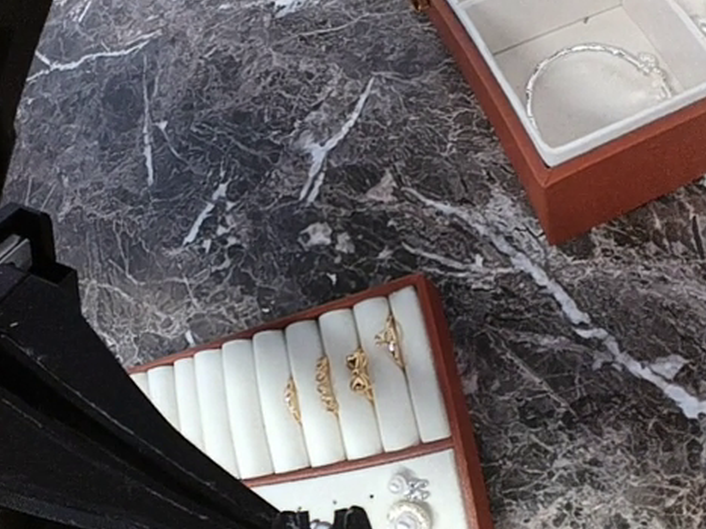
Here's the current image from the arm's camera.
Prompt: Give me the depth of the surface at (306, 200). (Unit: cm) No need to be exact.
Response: approx. 24 centimetres

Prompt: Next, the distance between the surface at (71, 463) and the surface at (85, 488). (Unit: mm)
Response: approx. 5 millimetres

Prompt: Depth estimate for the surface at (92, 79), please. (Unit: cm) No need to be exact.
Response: approx. 36 centimetres

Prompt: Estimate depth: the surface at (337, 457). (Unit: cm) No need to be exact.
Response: approx. 18 centimetres

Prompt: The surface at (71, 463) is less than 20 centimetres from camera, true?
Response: yes

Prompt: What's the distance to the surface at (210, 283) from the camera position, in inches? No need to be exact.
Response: approx. 10 inches

